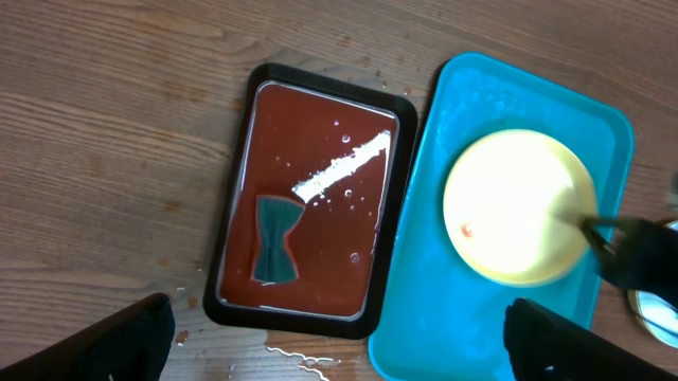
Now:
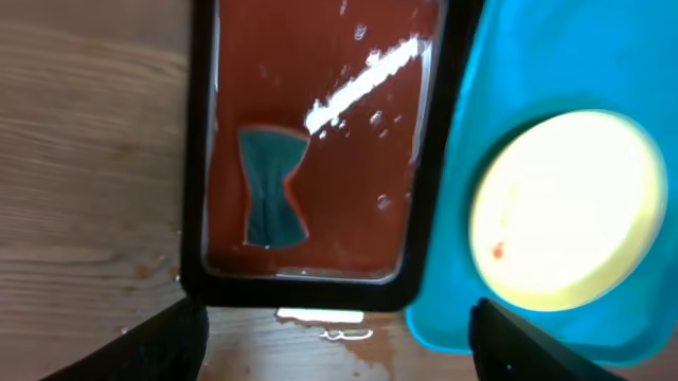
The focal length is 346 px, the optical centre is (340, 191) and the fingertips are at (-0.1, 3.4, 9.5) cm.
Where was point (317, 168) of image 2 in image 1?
[308, 228]
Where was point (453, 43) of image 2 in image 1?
[403, 149]
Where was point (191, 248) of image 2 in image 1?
[212, 280]
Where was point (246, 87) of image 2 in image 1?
[265, 168]
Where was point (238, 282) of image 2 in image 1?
[242, 310]
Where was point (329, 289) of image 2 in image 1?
[310, 321]
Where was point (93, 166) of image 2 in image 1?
[148, 216]
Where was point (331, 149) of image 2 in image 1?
[318, 215]
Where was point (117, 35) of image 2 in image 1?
[182, 129]
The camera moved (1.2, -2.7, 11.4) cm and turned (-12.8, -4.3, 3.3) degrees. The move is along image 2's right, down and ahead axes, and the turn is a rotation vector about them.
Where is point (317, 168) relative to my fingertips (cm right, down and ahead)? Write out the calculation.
In image 1: (308, 228)
Lens distortion: small, but there's too little parallax to triangulate reliably
Depth by eye ≈ 28.2 cm
Right of the camera = (x - centre x) · depth / focal length = (317 - 340) · 28.2 / 346 = -1.9 cm
Down from the camera = (y - centre y) · depth / focal length = (168 - 191) · 28.2 / 346 = -1.9 cm
From the fingertips = (right, down, depth) - fingertips = (-1.9, -1.9, 28.2) - (-0.1, 3.4, 9.5) = (-1.8, -5.3, 18.7) cm
Would the fingertips close on that exact spot? no
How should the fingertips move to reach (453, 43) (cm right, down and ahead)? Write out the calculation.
In image 1: (403, 149)
Lens distortion: small
With the camera's turn undone = (403, 149) rotated by (12.8, 4.3, -3.3) degrees = (430, 61)
Disparity in x = 430 - 453 = -23 px
Pixels from centre = 430 - 340 = 90 px
Depth = (focal length · move right - pixels from centre · move ahead) / disparity = (346 · 1.2 - 90 · 11.4) / (-23) = (415.2 - 1026) / (-23) = -610.8 / (-23) = 26.6 cm
Right of the camera = (x - centre x) · depth / focal length = (453 - 340) · 26.6 / 346 = 8.7 cm
Down from the camera = (y - centre y) · depth / focal length = (43 - 191) · 26.6 / 346 = -11.4 cm
From the fingertips = (right, down, depth) - fingertips = (8.7, -11.4, 26.6) - (-0.1, 3.4, 9.5) = (8.8, -14.8, 17.1) cm
Would the fingertips close on that exact spot? no
